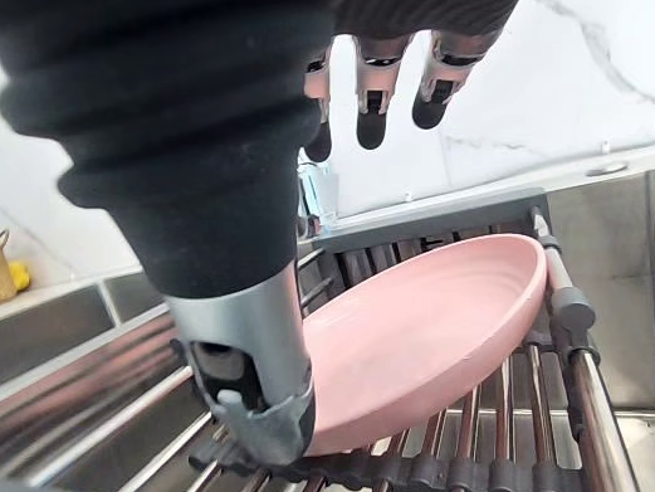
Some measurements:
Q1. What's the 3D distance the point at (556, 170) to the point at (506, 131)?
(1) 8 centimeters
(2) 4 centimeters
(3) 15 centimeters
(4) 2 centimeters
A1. 1

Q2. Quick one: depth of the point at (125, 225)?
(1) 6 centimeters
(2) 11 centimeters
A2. 1

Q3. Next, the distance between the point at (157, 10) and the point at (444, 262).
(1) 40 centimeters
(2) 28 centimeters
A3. 2

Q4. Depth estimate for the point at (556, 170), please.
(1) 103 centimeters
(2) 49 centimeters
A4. 2

